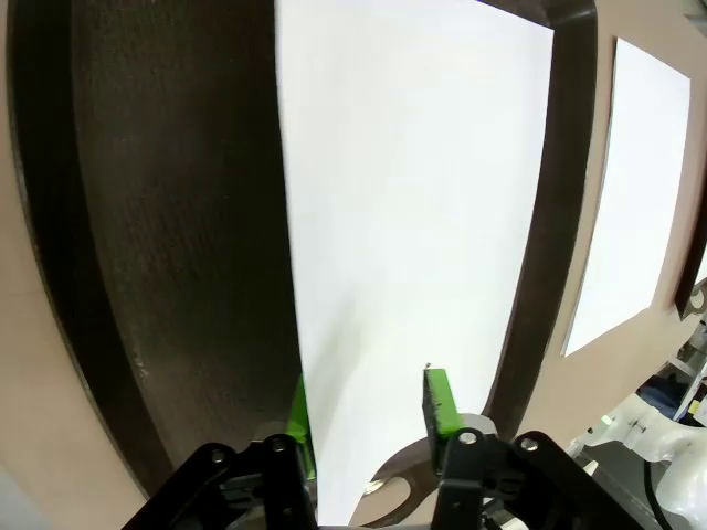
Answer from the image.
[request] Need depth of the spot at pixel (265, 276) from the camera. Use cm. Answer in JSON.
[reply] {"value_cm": 18.4}
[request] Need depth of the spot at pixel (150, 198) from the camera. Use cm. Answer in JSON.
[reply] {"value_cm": 14.8}
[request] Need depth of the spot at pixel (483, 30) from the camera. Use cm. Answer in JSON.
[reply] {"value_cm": 17.9}
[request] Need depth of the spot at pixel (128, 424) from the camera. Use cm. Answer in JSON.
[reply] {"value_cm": 17.0}
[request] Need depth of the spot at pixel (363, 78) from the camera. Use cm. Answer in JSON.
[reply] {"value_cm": 16.4}
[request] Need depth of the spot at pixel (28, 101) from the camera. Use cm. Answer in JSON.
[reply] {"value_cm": 10.7}
